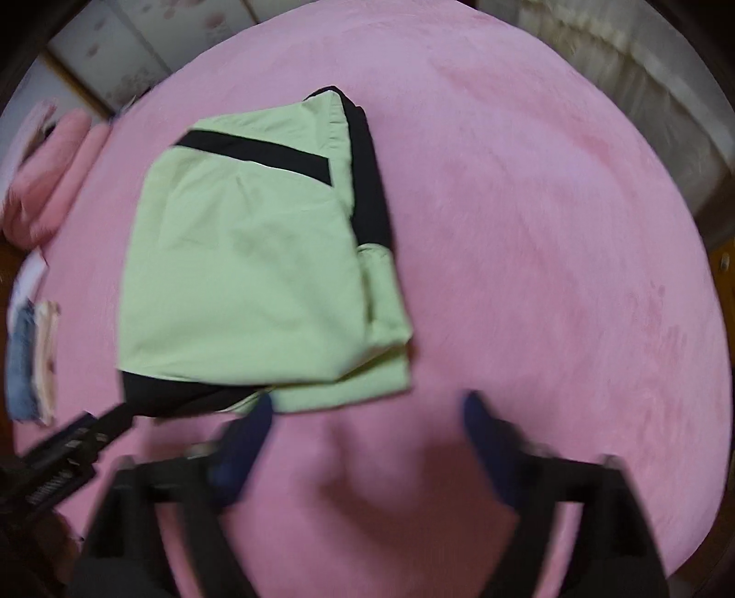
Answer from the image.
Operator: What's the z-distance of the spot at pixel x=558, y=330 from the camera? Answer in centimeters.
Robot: Approximately 15.6 centimeters.
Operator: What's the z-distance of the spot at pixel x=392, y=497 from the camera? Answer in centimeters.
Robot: Approximately 15.8 centimeters.
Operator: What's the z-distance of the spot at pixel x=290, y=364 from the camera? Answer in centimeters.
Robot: Approximately 17.8 centimeters.
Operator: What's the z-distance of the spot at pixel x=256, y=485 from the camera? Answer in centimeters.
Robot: Approximately 17.9 centimeters.
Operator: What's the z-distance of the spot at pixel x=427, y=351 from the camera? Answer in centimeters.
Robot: Approximately 17.5 centimeters.
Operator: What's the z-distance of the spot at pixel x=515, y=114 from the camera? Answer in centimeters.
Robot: Approximately 20.3 centimeters.
